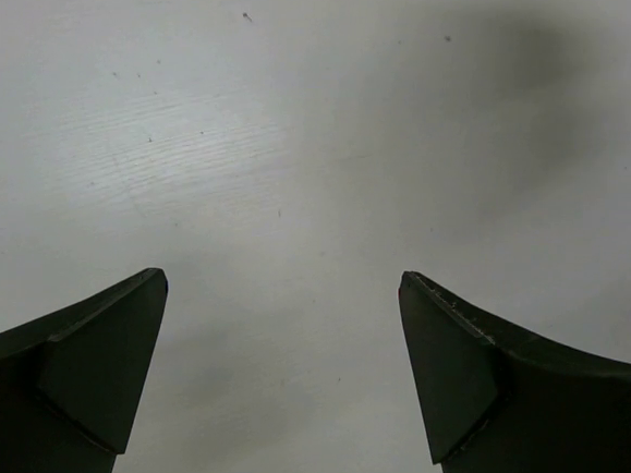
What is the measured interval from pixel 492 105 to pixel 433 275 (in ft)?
0.615

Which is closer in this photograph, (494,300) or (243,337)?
(243,337)

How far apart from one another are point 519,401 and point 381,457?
38.7 centimetres

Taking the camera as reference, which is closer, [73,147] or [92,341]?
[92,341]

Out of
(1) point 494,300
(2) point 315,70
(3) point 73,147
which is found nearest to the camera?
(3) point 73,147

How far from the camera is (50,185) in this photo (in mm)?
323

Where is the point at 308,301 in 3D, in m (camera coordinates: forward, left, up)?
(0.388, 0.006, -0.058)

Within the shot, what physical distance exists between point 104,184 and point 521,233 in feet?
1.339

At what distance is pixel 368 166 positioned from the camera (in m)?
0.405

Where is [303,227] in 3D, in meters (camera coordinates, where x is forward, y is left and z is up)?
(0.386, 0.011, 0.008)

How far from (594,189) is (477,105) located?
175 millimetres

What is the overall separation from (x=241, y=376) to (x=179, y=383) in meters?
0.052

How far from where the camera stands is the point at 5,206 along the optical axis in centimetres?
31.4

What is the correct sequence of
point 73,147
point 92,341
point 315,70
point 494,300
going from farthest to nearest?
point 494,300 → point 315,70 → point 73,147 → point 92,341

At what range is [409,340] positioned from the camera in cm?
13.7

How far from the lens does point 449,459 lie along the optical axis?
0.343 ft

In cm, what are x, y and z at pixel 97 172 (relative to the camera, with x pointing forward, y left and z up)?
(33.3, 17.5, 5.1)

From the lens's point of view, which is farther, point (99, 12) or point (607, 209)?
point (607, 209)

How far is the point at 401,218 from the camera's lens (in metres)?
0.416

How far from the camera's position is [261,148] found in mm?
374

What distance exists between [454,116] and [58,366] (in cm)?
42.5

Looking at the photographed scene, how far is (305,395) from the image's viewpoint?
1.270 feet

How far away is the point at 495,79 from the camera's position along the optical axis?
1.472 ft
